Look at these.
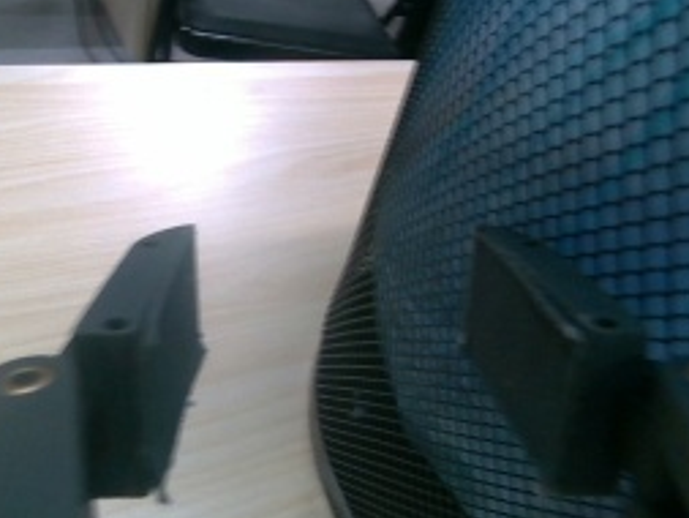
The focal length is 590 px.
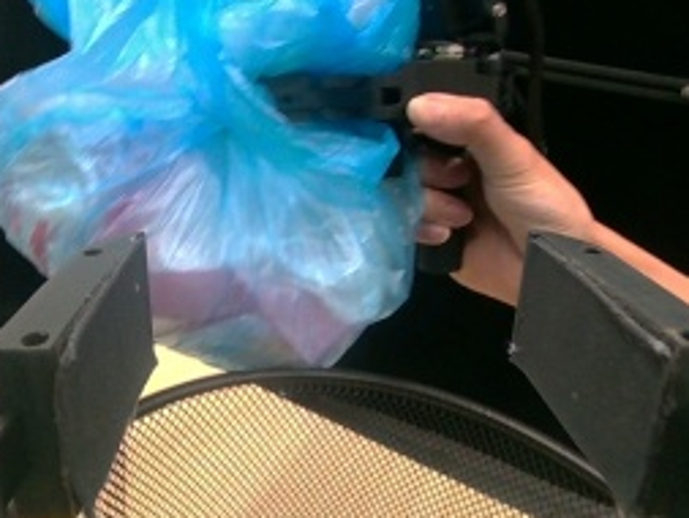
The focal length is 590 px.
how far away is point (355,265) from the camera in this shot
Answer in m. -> 0.248
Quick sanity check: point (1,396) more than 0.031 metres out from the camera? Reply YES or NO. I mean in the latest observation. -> YES
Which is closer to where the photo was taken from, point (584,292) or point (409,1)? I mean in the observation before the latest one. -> point (584,292)
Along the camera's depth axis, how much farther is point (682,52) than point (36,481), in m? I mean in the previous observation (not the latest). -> 0.051
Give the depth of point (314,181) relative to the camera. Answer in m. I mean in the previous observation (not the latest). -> 0.319
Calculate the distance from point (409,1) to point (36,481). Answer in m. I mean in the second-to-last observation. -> 1.132
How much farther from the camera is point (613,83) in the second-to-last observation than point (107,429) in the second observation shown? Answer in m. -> 0.029
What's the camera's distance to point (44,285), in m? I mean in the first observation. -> 0.220
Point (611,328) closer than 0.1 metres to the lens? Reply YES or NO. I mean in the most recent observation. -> YES
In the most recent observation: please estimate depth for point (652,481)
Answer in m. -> 0.077
